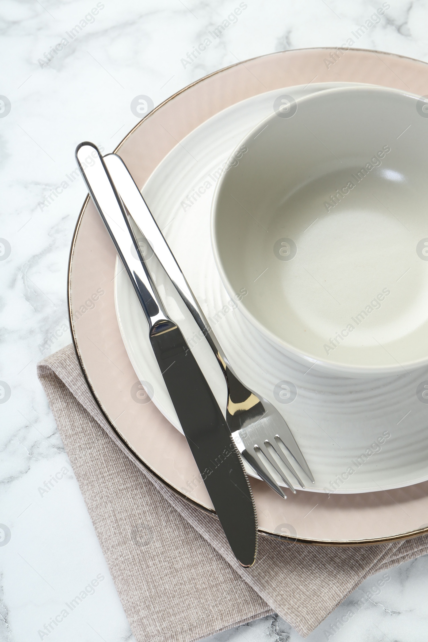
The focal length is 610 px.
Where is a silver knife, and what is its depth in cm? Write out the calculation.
Position in the image: (182, 377)
Edge pixels: (82, 142), (252, 563)
Size in pixels = √((252 - 82)² + (563 - 142)²) = 454 px
Actual size ≈ 22.2 cm
Depth = focal length × actual size / size in pixels = 610 × 22.2 / 454 = 29.8 cm
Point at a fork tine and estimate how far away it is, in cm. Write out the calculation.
Position in the image: (274, 465)
Edge pixels: (256, 444), (295, 493)
Size in pixels = √((295 - 256)² + (493 - 444)²) = 63 px
Actual size ≈ 3.0 cm
Depth = focal length × actual size / size in pixels = 610 × 3.0 / 63 = 29.0 cm
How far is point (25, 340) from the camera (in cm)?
43.2
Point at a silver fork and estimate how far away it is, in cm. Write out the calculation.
Position in the image: (242, 403)
Edge pixels: (109, 154), (294, 490)
Size in pixels = √((294 - 109)² + (490 - 154)²) = 384 px
Actual size ≈ 18.8 cm
Depth = focal length × actual size / size in pixels = 610 × 18.8 / 384 = 29.9 cm
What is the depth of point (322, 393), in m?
0.302
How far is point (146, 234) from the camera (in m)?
0.323
